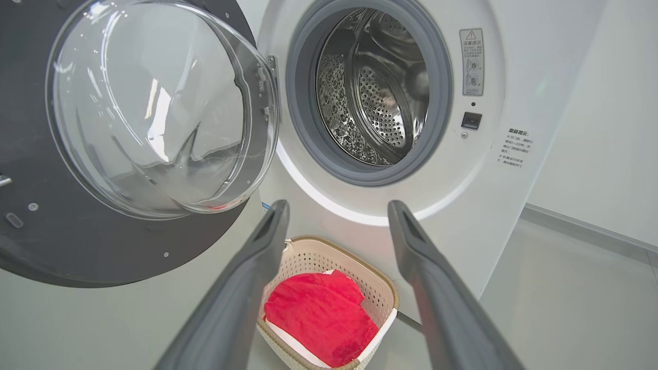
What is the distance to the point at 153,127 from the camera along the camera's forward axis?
0.26 m

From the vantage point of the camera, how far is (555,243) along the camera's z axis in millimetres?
777

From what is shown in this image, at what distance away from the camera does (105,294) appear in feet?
1.93

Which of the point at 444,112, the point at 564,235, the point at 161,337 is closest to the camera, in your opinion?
the point at 444,112

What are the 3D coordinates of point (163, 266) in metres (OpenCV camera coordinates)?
(-0.217, 0.112, 0.335)

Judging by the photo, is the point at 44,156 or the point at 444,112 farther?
the point at 444,112

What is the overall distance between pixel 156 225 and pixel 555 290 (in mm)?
891

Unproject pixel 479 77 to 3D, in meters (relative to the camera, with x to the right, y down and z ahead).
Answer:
(0.184, -0.127, 0.298)

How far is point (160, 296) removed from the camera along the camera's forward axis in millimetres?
591

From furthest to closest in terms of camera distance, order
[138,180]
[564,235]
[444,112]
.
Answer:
[564,235]
[444,112]
[138,180]

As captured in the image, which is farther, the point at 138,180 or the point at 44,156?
the point at 138,180

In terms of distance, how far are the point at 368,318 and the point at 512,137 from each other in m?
0.37

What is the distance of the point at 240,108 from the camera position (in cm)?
34.6

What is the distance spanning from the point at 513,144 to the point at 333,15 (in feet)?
1.05

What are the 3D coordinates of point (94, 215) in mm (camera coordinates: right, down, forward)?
(-238, 33, 253)

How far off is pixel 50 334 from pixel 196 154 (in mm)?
589

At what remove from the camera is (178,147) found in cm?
28.5

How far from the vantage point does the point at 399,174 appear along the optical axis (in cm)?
41.9

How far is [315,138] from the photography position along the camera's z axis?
21.06 inches

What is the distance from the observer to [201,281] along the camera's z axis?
630 mm

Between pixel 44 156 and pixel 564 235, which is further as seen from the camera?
pixel 564 235

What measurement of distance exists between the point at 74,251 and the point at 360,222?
408 millimetres

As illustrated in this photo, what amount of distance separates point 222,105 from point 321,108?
0.25 meters
